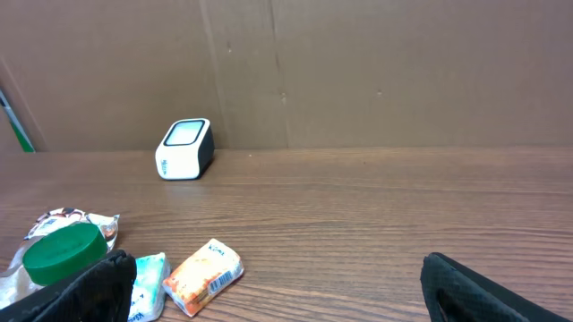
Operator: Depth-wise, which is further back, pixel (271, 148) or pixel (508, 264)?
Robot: pixel (271, 148)
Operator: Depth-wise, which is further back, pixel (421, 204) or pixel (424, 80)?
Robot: pixel (424, 80)
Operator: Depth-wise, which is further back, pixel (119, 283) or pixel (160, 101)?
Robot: pixel (160, 101)
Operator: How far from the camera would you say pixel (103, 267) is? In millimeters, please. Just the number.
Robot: 80
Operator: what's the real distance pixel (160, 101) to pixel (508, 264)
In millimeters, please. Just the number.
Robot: 708
